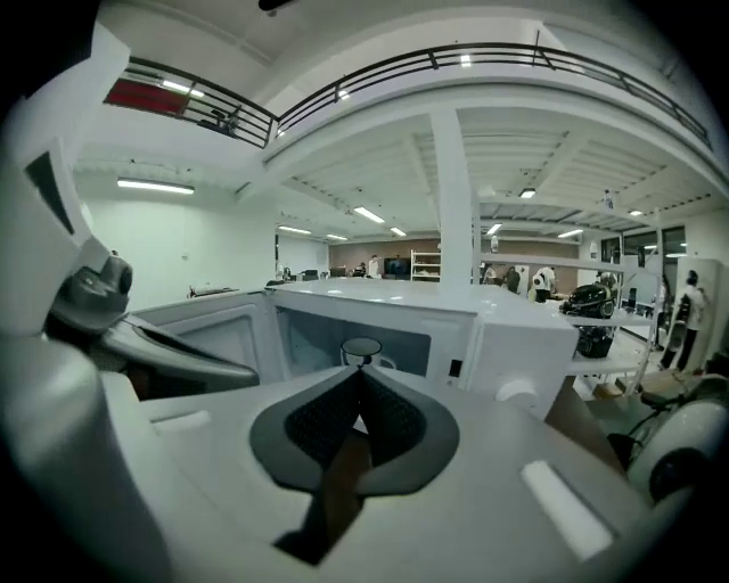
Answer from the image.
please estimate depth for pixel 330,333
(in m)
0.465 meters
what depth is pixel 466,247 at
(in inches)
39.5 inches
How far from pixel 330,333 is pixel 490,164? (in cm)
285.5 centimeters
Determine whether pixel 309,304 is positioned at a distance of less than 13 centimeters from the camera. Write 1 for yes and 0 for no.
0
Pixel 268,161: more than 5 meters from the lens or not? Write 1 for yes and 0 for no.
0
